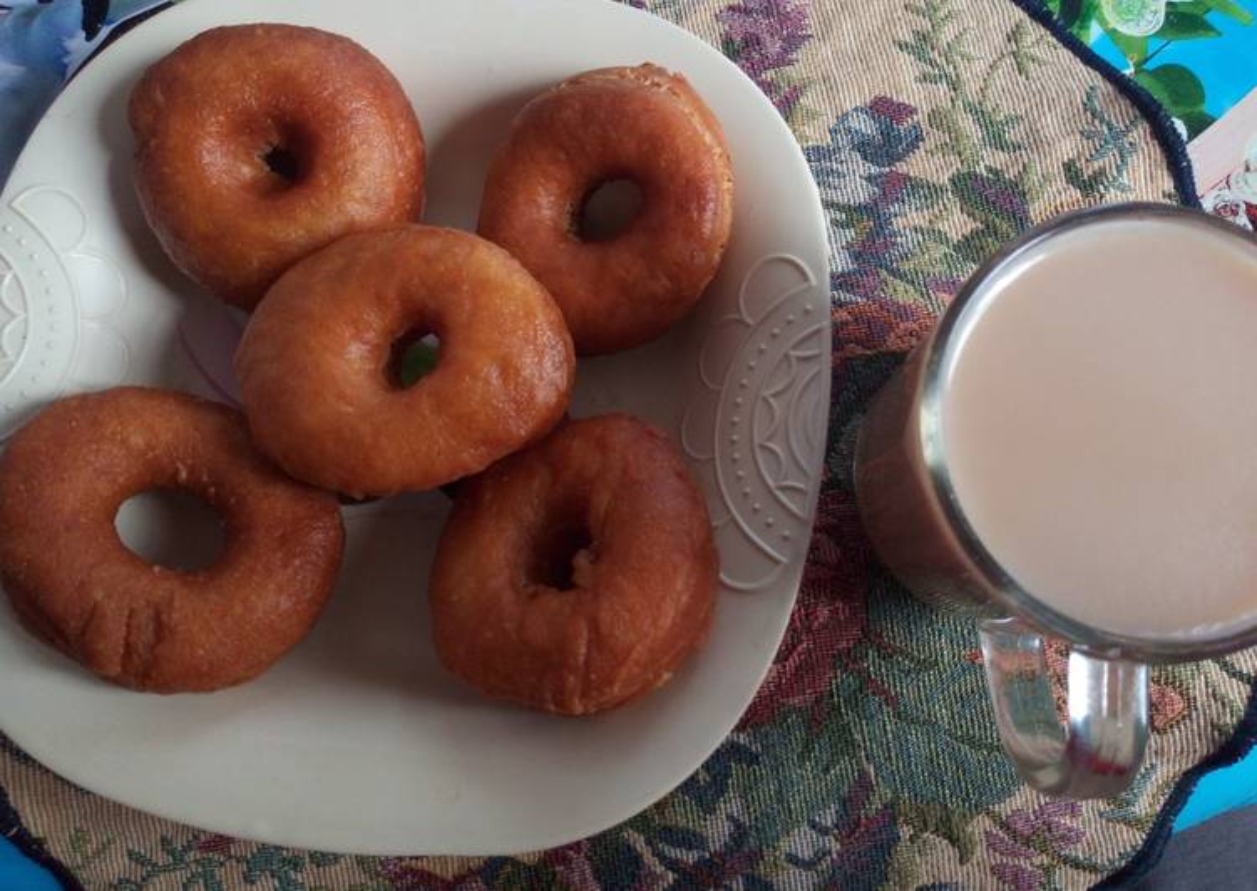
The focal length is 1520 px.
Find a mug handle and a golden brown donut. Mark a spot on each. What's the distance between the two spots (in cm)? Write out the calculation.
Mug handle: at (1088, 712), depth ≈ 34.8 cm
Golden brown donut: at (354, 350), depth ≈ 37.1 cm
Difference in the image plane ≈ 19.2 cm
Depth difference = 37.1 - 34.8 = 2.3 cm
Straight-line distance = √(difference in the image plane² + depth difference²) = √(19.2² + 2.3²) = 19.3 cm
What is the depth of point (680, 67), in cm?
40.1
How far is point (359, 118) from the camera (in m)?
0.391
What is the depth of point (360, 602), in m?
0.404
